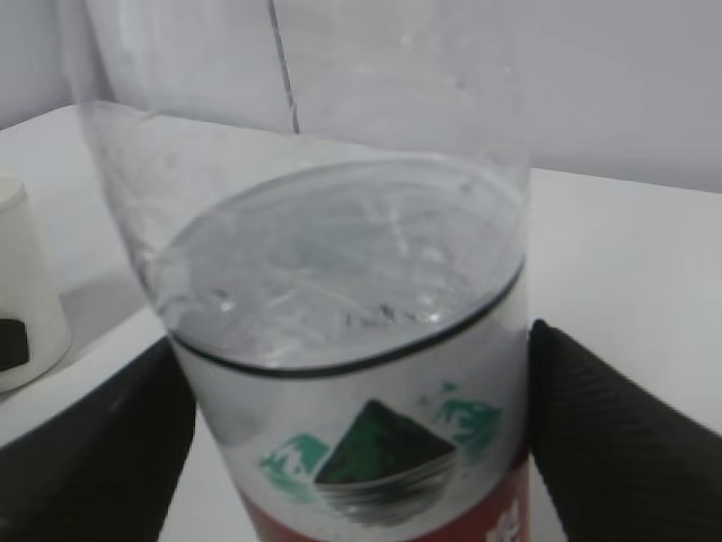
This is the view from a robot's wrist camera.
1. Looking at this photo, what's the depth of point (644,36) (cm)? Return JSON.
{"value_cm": 31.6}
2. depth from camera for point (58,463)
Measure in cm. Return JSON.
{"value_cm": 7.2}
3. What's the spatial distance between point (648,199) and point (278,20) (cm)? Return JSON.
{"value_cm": 32.0}
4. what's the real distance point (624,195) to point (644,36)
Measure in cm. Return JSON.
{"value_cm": 9.0}
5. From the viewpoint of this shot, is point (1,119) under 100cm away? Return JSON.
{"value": true}
